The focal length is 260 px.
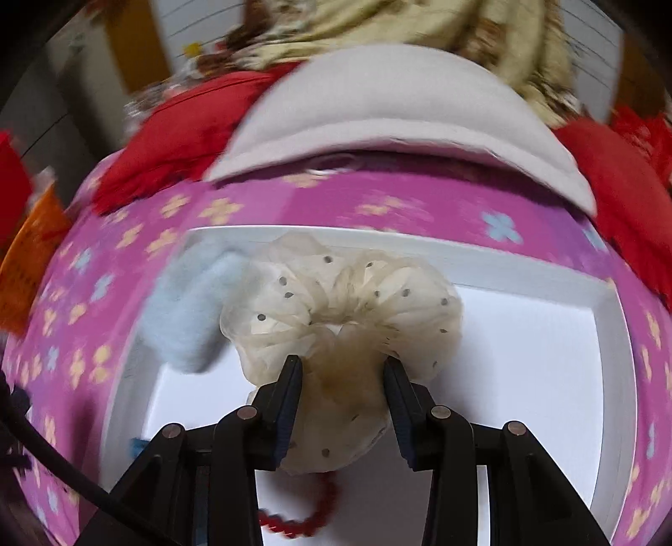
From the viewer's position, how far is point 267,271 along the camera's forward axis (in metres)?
0.130

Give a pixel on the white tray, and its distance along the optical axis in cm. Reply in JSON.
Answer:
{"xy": [546, 269], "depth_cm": 12.8}

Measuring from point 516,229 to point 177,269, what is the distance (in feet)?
0.862

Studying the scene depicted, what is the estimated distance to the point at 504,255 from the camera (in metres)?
0.133

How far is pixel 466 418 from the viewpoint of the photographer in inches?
4.70

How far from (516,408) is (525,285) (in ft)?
0.268

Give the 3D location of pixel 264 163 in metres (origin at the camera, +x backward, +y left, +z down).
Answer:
(-0.221, 0.072, -0.132)

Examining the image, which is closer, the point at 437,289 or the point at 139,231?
the point at 437,289

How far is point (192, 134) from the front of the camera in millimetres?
248

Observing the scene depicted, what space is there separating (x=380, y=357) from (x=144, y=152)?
41.3 centimetres

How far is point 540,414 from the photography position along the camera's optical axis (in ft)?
0.367

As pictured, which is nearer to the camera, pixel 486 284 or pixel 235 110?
pixel 486 284

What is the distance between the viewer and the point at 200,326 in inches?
4.99

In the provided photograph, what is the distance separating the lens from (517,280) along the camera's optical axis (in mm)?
143

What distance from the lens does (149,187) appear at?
0.266 metres

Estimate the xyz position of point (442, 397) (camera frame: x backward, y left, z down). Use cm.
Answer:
(-12.7, -5.7, 5.4)

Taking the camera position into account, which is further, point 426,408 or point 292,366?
point 292,366

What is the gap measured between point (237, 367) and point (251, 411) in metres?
0.080
